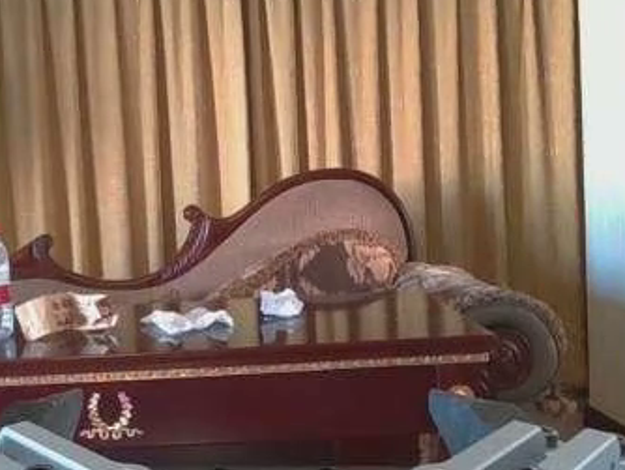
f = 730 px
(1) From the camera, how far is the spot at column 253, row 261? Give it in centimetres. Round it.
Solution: 265
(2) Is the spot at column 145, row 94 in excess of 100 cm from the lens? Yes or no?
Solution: Yes
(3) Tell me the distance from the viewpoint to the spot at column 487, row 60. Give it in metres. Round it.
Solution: 3.36
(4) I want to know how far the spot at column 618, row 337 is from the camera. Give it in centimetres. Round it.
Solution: 281
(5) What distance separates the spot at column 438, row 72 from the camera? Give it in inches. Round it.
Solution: 132
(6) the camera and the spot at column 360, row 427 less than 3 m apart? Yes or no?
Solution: Yes
